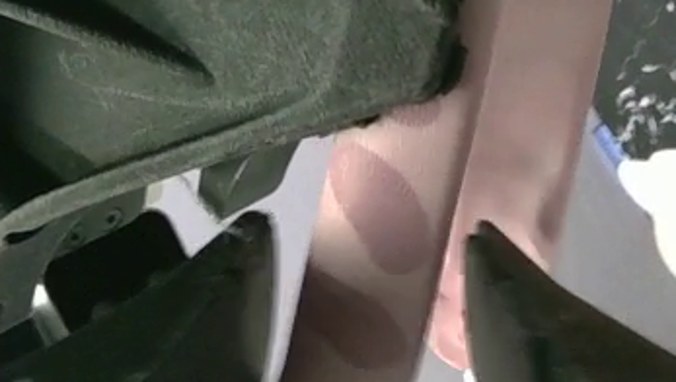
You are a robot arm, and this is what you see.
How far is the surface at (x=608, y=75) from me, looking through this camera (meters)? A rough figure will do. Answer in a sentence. The surface at (x=608, y=75) sits 0.70 meters from the camera.
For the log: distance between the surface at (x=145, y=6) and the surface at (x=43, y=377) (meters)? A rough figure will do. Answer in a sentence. A straight line from the surface at (x=145, y=6) to the surface at (x=43, y=377) would be 0.05 meters long.
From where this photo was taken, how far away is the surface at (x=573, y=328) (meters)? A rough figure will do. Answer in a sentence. The surface at (x=573, y=328) lies at roughly 0.09 meters from the camera.
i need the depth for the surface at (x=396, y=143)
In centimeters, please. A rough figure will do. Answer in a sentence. In this image, the depth of the surface at (x=396, y=143) is roughly 10 centimeters.
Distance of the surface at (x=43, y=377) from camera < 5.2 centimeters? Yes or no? no
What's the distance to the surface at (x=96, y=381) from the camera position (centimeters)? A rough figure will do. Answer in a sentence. From where the picture was taken, the surface at (x=96, y=381) is about 8 centimeters away.
